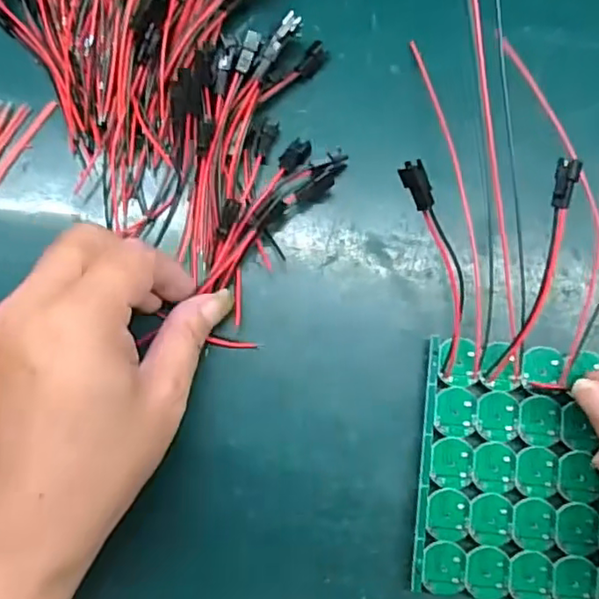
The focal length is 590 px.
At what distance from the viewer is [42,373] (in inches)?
7.78

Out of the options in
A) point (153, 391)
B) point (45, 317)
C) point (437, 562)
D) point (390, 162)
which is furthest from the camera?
point (390, 162)

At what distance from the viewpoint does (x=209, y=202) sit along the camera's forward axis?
0.913ft

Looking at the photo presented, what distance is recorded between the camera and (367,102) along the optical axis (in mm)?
292

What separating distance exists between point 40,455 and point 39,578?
42 mm

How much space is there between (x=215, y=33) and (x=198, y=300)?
0.132 meters

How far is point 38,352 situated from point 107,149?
0.118 m

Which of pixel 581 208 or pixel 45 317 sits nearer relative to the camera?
pixel 45 317

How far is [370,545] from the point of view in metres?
0.265

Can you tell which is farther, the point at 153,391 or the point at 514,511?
the point at 514,511

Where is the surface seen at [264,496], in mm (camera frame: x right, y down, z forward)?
(-16, 89, 268)

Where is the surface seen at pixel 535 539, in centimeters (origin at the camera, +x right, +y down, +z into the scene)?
(10.1, 10.3, 25.5)

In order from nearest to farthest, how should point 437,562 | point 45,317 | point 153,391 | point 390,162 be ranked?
1. point 45,317
2. point 153,391
3. point 437,562
4. point 390,162

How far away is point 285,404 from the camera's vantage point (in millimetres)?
275

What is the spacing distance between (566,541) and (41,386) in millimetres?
221

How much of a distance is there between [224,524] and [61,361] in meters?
0.114

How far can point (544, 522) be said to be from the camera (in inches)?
10.08

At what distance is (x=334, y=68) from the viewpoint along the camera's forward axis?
0.295 meters

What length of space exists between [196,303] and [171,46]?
0.405ft

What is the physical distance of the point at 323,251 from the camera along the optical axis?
11.09 inches

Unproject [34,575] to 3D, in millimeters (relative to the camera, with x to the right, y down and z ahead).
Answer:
(-88, 92, 197)

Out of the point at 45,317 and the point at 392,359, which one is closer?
the point at 45,317

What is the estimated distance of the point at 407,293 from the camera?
0.276 meters
